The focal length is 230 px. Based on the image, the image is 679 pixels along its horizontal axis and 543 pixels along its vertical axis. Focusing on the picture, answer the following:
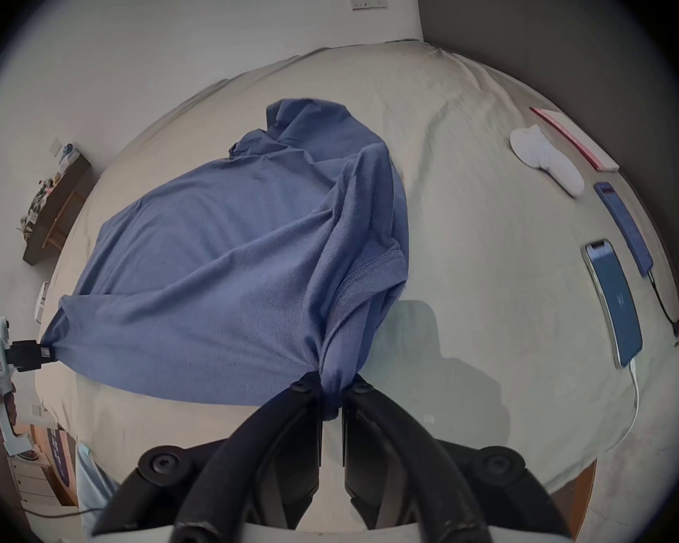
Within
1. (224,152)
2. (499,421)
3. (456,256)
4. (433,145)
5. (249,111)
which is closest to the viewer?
(499,421)

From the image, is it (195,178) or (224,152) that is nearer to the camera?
(195,178)

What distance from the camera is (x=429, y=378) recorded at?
0.457 ft

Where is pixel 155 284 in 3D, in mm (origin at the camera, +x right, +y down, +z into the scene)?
(-225, 13, 215)

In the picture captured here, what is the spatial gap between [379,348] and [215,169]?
340mm

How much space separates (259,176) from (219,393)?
9.72 inches

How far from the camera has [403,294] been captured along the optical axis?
17.1cm

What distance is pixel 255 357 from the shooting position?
0.518ft

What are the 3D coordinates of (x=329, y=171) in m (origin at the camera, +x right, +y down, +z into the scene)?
(-0.010, -0.106, 0.225)

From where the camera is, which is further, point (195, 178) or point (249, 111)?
point (249, 111)

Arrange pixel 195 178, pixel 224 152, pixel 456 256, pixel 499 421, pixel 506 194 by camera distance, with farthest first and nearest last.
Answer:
pixel 224 152 → pixel 195 178 → pixel 506 194 → pixel 456 256 → pixel 499 421

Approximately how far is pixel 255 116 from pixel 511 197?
497 millimetres

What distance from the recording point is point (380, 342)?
0.158 metres

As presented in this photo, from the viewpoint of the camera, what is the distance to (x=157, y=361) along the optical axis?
0.170m

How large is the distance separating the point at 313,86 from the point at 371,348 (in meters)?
0.591

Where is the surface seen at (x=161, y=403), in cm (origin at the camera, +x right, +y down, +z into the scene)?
(-18.3, 13.5, 15.6)

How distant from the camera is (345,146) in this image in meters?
0.254

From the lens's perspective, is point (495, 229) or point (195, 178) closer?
point (495, 229)

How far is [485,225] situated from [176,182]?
0.452m

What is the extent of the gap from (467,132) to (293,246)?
0.999 feet

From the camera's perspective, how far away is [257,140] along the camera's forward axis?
28.6 centimetres

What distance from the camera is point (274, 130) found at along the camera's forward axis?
0.289 m

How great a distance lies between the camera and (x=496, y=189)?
0.671 ft
